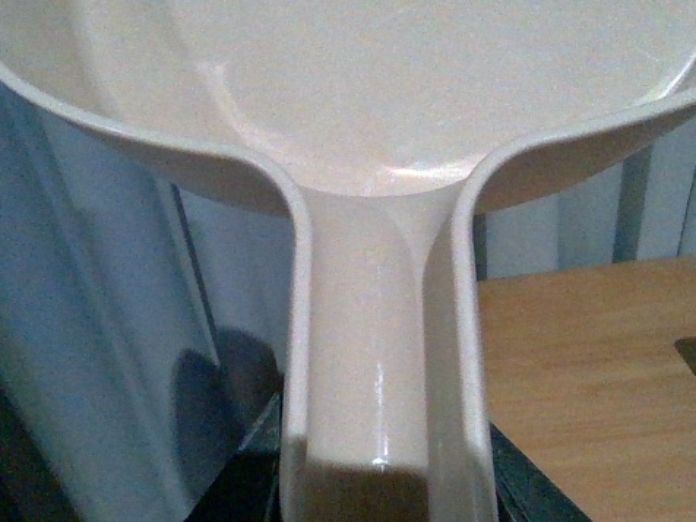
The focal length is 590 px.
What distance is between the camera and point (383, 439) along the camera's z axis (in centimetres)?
8.8

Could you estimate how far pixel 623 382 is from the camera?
0.577 m

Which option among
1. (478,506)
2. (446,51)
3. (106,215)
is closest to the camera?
(478,506)

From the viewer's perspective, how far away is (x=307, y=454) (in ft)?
0.250

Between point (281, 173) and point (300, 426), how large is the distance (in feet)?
0.129

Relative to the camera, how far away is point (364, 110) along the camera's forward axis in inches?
6.97

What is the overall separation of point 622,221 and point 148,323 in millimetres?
632

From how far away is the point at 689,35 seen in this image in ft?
0.562

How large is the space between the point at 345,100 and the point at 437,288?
0.098 m

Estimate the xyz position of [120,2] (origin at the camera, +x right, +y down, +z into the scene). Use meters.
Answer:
(-0.072, -0.082, 0.184)

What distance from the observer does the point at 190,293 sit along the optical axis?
77.8 centimetres

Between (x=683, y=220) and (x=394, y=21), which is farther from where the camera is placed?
(x=683, y=220)

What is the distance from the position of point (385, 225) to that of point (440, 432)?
0.143ft

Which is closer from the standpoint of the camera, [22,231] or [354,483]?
[354,483]

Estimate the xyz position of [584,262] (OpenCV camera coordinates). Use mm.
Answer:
(316, 3, 798)

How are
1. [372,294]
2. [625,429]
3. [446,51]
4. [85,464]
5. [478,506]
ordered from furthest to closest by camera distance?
[85,464] > [625,429] > [446,51] > [372,294] > [478,506]

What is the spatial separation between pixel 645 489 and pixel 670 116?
0.465 metres

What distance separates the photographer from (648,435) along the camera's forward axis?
515 mm

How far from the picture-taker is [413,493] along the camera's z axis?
84 millimetres

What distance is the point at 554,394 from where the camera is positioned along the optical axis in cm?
57.3

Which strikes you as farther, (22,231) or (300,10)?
(22,231)

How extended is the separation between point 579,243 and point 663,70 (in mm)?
652

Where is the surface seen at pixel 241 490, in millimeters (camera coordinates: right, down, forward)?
(-14, 29, 72)
